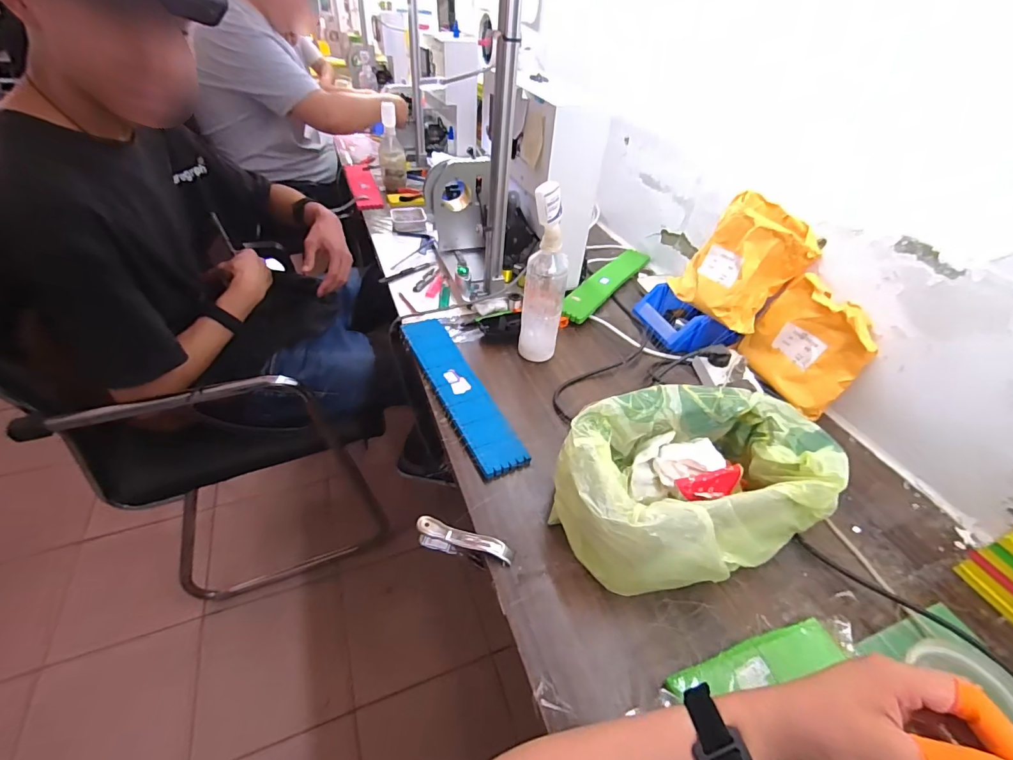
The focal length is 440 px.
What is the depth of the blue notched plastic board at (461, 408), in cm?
67.4
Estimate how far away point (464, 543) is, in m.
0.50
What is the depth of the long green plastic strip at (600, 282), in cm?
92.5
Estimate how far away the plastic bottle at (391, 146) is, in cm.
122.4
